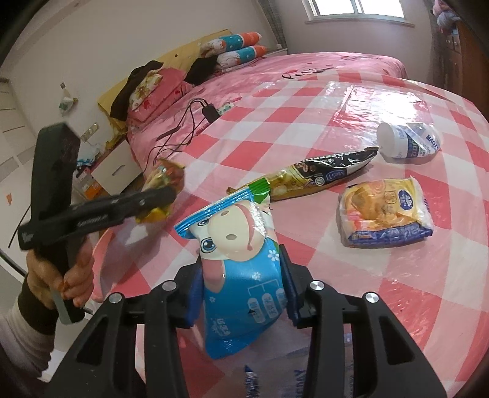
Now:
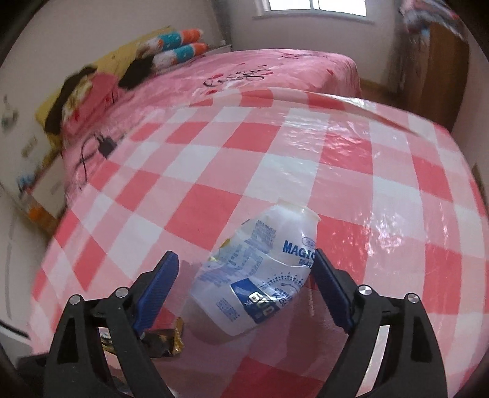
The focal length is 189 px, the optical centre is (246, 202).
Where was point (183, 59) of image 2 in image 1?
[246, 59]
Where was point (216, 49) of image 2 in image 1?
[273, 52]
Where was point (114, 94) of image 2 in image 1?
[182, 87]
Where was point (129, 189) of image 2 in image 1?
[278, 115]
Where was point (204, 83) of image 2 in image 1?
[282, 76]
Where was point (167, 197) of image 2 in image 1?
[320, 115]
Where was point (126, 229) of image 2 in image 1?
[290, 130]
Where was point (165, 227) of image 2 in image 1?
[328, 125]
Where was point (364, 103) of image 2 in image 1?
[418, 83]
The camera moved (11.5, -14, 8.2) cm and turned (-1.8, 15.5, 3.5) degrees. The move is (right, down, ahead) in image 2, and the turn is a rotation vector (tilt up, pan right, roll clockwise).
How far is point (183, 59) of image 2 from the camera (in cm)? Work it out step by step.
Same point in image 1: (246, 59)
Lens distortion: too large to triangulate
Depth by eye ≈ 143.6 cm
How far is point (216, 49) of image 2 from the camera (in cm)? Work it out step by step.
Same point in image 1: (273, 52)
Lens distortion: too large to triangulate
Depth by eye ≈ 178.0 cm
